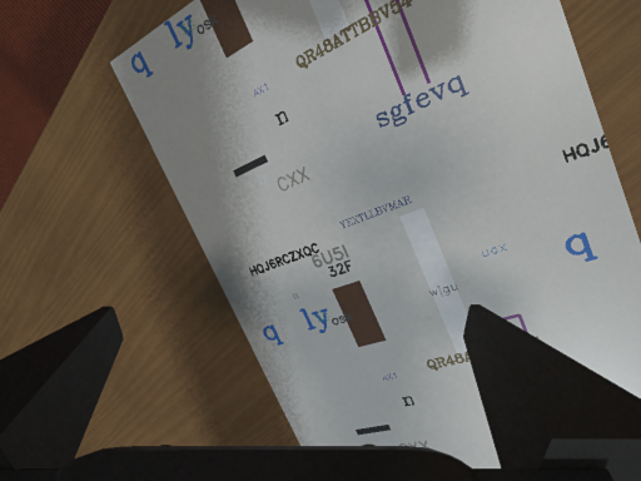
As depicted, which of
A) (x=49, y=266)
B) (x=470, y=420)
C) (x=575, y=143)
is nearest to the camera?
(x=575, y=143)

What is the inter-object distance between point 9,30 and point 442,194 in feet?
5.642

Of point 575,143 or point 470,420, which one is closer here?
point 575,143

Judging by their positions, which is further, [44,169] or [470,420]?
[44,169]

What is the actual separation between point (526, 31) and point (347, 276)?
13.9cm

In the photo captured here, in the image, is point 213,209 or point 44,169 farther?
point 44,169

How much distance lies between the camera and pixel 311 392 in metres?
0.270

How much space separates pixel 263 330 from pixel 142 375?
0.113m

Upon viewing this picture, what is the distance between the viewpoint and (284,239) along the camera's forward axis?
0.803 feet

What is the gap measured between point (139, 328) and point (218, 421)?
84 millimetres

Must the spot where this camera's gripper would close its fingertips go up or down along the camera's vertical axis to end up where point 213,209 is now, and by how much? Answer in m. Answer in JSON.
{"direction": "up", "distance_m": 0.041}

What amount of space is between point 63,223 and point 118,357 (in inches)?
4.01

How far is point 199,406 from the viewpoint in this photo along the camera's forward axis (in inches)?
12.05

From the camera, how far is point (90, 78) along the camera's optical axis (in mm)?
255

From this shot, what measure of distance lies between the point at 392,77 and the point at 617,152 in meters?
0.100

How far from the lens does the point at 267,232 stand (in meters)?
0.247

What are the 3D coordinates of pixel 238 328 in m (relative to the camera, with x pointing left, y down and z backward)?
(0.051, 0.055, -0.274)

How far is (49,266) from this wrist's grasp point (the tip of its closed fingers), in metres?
0.261

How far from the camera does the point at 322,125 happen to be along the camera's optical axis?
0.219 meters

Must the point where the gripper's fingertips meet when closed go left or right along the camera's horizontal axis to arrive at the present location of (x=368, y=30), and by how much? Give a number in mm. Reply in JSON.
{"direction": "right", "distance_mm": 30}

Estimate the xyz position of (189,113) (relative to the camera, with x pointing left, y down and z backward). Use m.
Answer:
(0.071, -0.069, -0.241)

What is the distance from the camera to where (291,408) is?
279 mm

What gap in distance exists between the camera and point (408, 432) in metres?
0.256

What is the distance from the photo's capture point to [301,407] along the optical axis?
10.89 inches

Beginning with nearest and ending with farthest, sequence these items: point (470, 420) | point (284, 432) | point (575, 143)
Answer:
point (575, 143), point (470, 420), point (284, 432)

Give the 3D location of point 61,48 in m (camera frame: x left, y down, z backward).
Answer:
(0.799, -0.594, -1.362)

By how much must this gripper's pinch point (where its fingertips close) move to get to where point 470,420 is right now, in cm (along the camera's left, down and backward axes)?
(-9.0, 7.5, -11.2)
